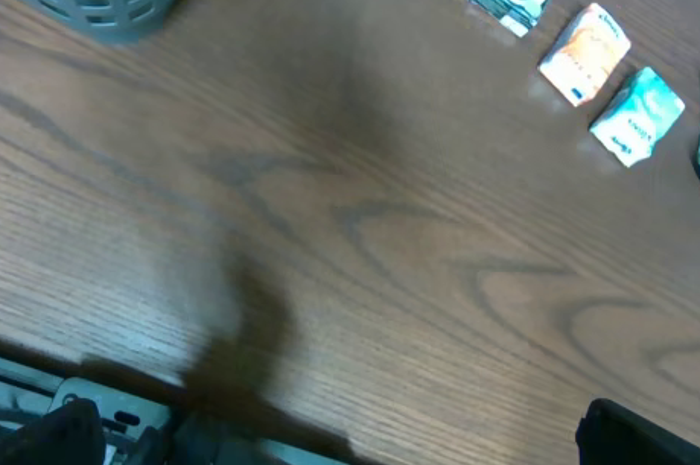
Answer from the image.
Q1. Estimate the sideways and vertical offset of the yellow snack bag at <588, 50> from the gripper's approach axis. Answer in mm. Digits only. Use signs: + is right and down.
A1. [218, -45]

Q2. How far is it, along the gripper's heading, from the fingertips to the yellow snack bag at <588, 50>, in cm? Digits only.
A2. 38.9

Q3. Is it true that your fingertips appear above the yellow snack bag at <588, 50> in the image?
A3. no

